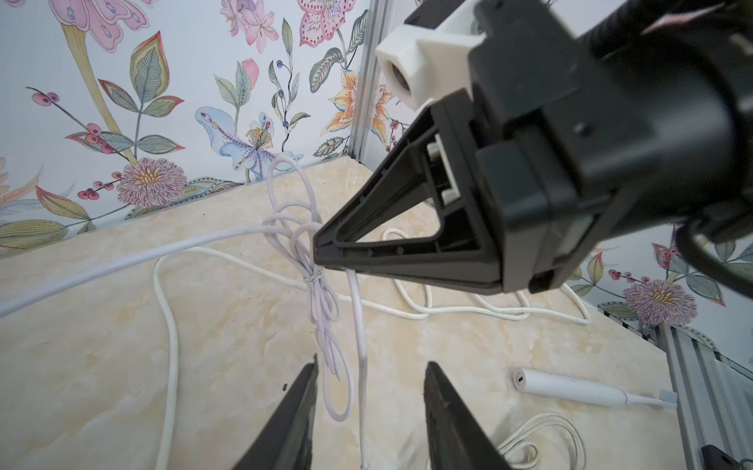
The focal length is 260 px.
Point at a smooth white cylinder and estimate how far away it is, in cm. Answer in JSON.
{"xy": [537, 382], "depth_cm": 31.0}
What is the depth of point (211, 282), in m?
0.341
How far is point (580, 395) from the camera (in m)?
0.315
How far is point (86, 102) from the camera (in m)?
0.319
